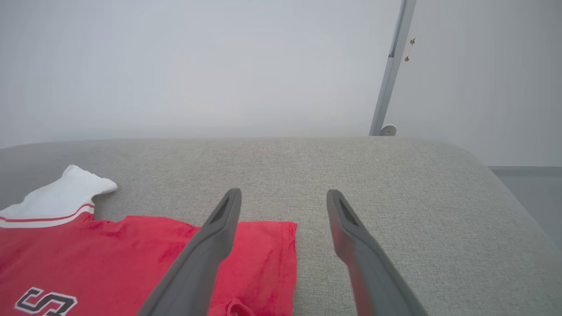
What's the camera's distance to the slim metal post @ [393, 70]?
Approximately 51.8 centimeters.

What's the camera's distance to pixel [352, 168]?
Approximately 33.6 centimeters.

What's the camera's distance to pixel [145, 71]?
Approximately 50.2 centimeters.

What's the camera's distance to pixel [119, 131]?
Approximately 60.6 centimeters.

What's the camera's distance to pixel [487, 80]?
Approximately 53.8 centimeters.

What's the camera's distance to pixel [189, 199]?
Approximately 29.6 centimeters.

